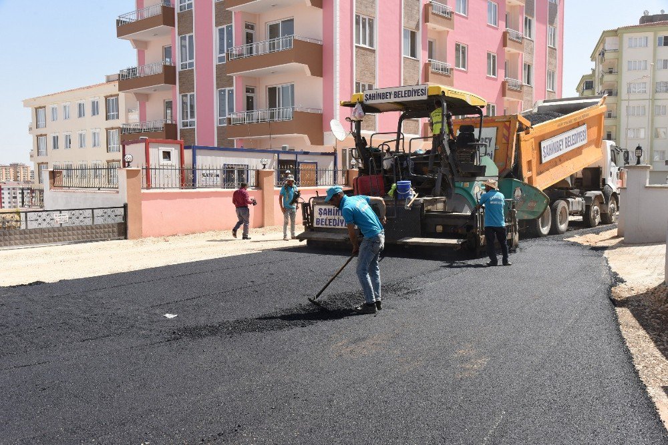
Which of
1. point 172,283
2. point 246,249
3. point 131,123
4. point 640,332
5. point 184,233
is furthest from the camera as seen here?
point 131,123

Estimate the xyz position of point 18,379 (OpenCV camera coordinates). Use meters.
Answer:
(-2.66, 1.32, 5.39)

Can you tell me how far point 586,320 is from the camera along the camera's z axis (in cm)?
733

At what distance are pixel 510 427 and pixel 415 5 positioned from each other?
93.9ft

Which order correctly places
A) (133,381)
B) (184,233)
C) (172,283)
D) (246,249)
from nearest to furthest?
(133,381), (172,283), (246,249), (184,233)

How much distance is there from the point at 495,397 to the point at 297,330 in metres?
2.58

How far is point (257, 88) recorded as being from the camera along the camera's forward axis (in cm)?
2930

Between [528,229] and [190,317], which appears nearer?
[190,317]

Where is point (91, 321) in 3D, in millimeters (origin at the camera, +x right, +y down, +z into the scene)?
(-2795, 1141, 7391)

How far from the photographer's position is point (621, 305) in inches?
327

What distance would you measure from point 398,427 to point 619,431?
1.48 meters

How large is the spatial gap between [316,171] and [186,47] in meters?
13.8

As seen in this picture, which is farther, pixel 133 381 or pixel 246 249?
pixel 246 249

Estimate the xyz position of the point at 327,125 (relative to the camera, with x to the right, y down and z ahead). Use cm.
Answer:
(-27, -410, 2689)

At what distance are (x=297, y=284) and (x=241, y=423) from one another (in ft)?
16.6

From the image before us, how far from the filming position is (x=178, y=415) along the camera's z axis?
4.52 m

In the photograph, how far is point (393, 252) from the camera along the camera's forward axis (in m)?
12.4

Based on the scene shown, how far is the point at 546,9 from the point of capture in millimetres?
40438

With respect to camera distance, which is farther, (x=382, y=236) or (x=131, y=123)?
(x=131, y=123)

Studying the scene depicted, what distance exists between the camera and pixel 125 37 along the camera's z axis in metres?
34.6

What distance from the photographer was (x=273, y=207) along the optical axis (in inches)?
789

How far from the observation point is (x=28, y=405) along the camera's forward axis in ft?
15.6

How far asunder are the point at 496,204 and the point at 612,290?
8.84 feet
